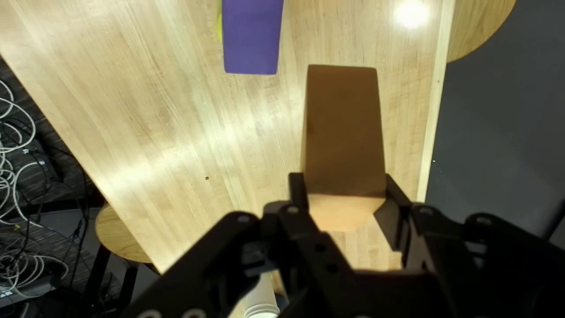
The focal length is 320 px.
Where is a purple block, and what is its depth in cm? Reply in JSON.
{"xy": [252, 17], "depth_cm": 20.1}
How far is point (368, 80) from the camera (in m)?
0.171
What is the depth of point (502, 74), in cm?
160.0
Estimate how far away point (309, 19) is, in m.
0.429
